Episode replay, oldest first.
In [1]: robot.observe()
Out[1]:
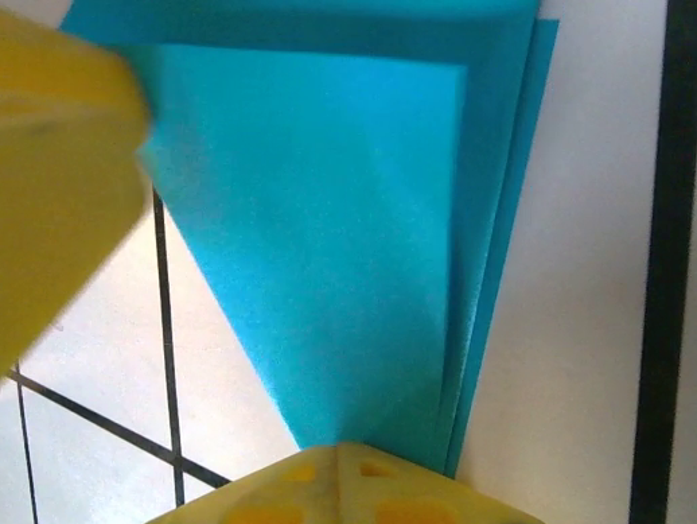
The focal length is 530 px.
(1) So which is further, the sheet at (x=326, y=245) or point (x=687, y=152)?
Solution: The sheet at (x=326, y=245)
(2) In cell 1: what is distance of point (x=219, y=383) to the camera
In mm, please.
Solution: 114 mm
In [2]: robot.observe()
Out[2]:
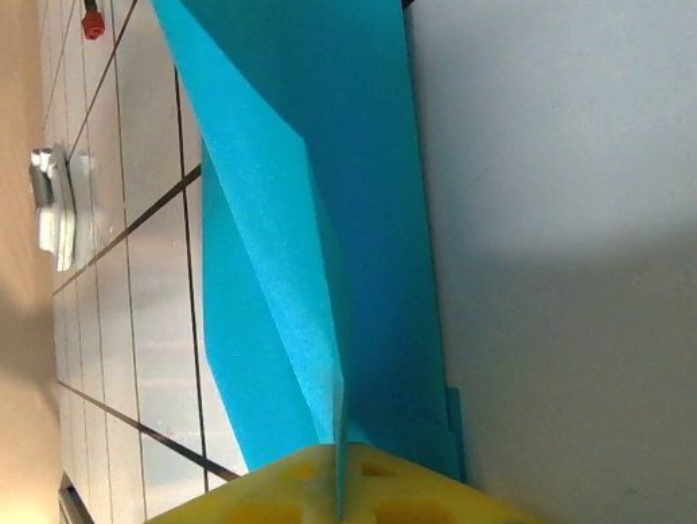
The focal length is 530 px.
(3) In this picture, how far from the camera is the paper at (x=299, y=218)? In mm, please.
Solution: 90 mm
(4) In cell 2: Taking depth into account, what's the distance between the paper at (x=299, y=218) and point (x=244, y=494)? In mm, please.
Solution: 44 mm
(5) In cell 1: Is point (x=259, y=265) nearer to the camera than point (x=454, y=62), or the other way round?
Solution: Point (x=454, y=62)
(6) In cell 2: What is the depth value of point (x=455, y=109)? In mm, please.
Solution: 83 mm
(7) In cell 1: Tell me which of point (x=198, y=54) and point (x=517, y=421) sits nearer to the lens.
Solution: Point (x=517, y=421)
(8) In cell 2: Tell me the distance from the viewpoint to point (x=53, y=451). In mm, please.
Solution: 639 mm
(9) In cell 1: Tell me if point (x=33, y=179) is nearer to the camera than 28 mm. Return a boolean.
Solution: False
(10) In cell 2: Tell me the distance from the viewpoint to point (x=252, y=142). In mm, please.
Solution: 94 mm
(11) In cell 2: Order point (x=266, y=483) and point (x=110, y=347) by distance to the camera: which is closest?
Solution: Point (x=266, y=483)
